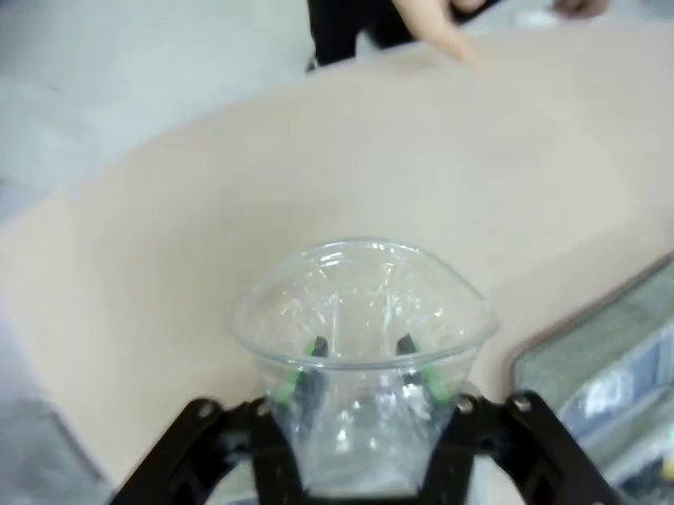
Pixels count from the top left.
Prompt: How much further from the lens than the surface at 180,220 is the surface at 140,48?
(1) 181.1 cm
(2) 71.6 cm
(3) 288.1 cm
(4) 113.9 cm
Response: 2

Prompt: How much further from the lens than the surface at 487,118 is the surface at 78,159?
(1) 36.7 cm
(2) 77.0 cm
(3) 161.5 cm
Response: 2

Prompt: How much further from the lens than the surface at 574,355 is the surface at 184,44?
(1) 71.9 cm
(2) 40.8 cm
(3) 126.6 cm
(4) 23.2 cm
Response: 1

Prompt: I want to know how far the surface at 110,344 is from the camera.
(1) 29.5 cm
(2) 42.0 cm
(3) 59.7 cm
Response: 1

